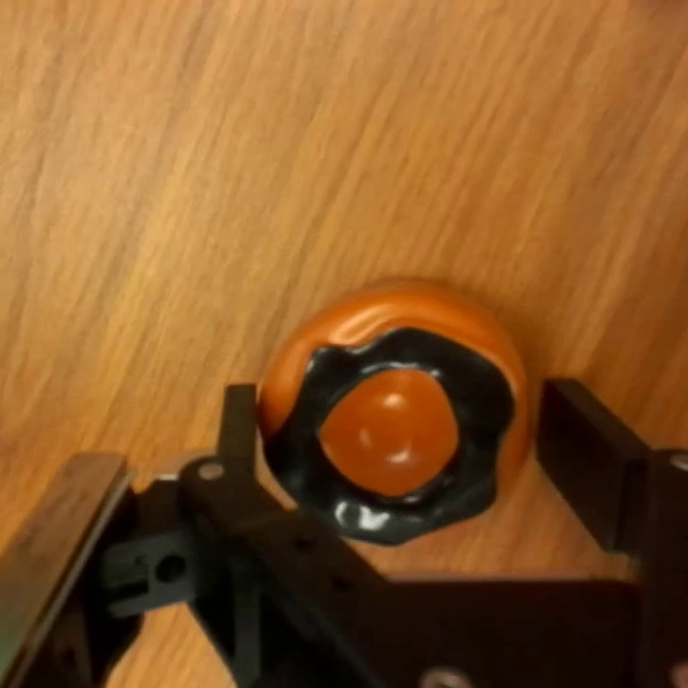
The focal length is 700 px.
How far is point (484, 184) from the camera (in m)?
0.161
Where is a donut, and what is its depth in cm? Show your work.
Location: (390, 431)
Edge pixels: (349, 295), (437, 526)
Span in the image = sqrt((437 - 349)^2 + (526 - 295)^2) = 247 px
Actual span: about 5.4 cm
Distance = focal length * actual span / span in the image = 700 * 5.4 / 247 = 15.3 cm
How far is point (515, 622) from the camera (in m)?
0.089
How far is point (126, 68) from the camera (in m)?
0.171
